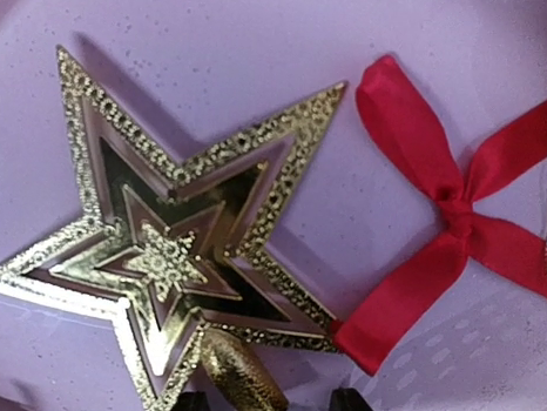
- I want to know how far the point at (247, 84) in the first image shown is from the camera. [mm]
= 75
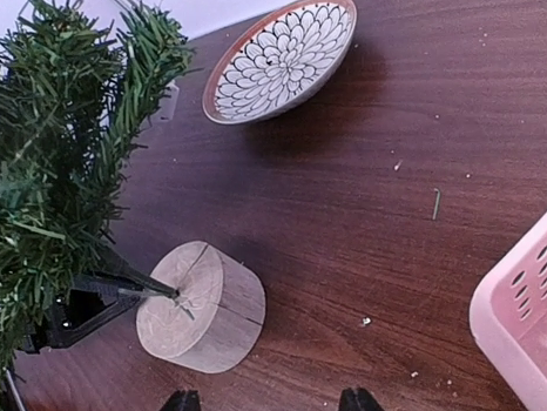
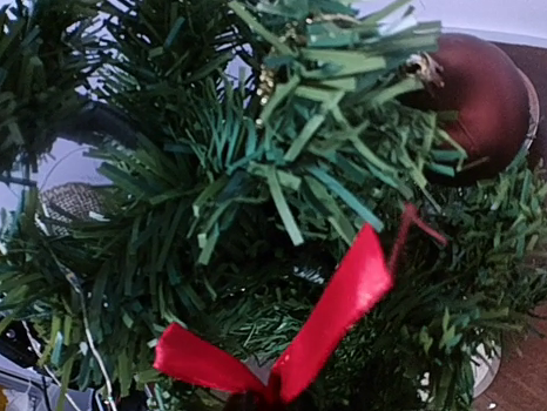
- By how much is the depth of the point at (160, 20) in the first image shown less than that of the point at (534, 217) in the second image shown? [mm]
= 134
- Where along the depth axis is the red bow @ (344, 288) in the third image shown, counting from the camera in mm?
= 70
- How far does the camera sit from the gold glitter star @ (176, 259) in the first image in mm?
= 83
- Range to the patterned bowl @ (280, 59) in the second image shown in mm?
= 455
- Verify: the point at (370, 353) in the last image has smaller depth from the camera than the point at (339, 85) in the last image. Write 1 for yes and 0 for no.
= 0
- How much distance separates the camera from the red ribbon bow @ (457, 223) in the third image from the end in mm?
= 80
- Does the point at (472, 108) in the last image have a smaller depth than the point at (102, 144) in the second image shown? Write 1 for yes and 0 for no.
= 1
